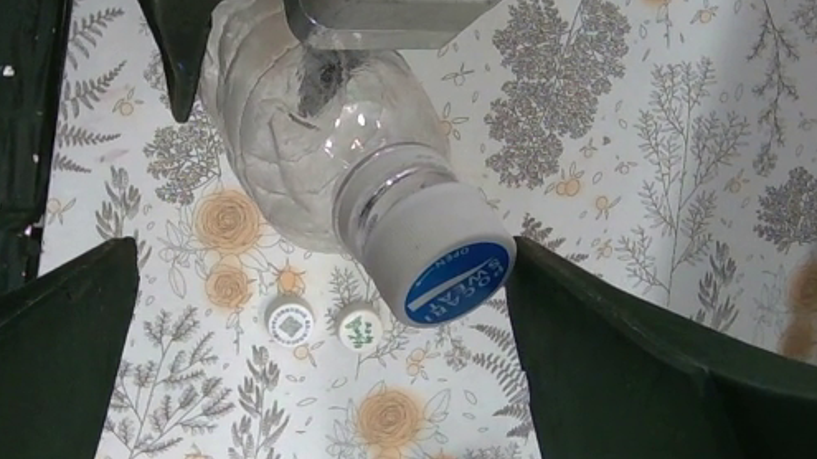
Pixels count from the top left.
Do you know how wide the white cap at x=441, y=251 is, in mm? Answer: I'd put it at 29 mm.
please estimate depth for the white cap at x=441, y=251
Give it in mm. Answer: Its depth is about 126 mm.
